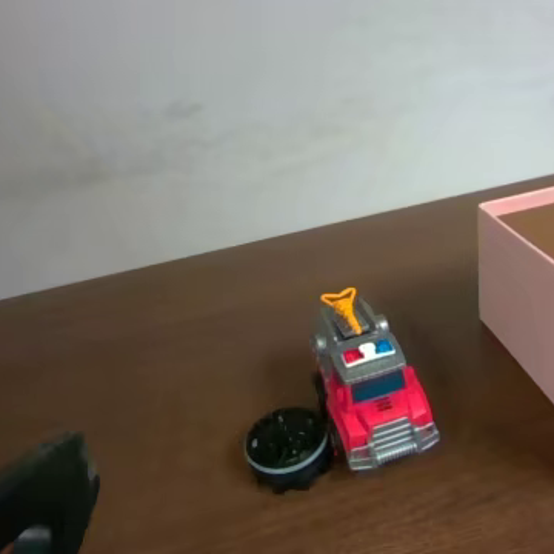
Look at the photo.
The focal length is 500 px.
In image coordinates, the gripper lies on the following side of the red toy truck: left.
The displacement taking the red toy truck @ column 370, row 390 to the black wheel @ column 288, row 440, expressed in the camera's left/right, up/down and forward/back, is 4.9 centimeters to the left, 3.6 centimeters down and 2.0 centimeters forward.
